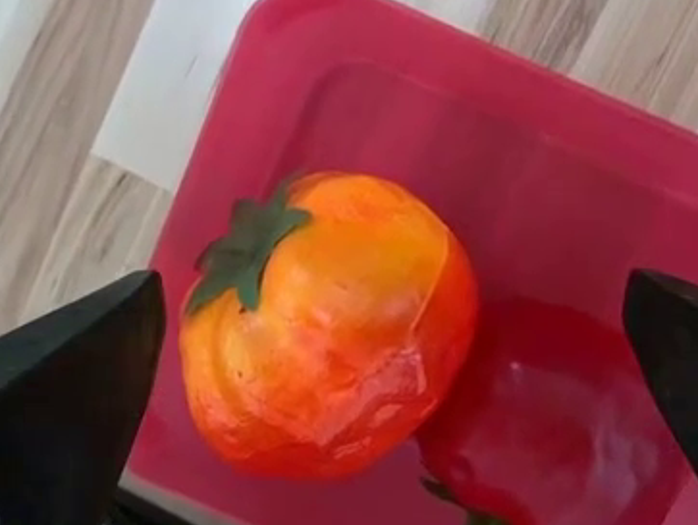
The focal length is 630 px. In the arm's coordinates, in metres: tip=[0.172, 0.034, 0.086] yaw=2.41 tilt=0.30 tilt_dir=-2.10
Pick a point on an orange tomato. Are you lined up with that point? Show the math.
Orange tomato: pixel (328, 319)
Spot straight below the gripper: (393, 281)
Error right in the image: about -0.012 m
Error up in the image: about -0.007 m
Image right, in the arm's axes = (cos(yaw), sin(yaw)) = (cos(2.41), sin(2.41)) = (-0.744, 0.668)
Image up, in the arm's axes = (-sin(yaw), cos(yaw)) = (-0.668, -0.744)
Move = error right * image right + error up * image up = -0.012 * (-0.744, 0.668) + (-0.007) * (-0.668, -0.744) = (0.014, -0.003) m
New position = tip + move = (0.172, 0.034) + (0.014, -0.003) = (0.186, 0.031) m
Distance to move = sqrt(0.014^2 + (-0.003)^2) = 0.014 m
Lined up (within 0.02 m)? 0.014 < 0.02, so yes
